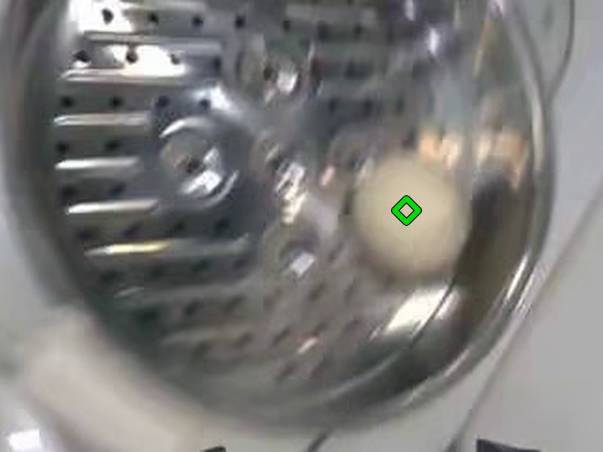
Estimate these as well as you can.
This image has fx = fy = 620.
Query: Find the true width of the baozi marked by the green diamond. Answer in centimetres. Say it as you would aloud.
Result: six centimetres
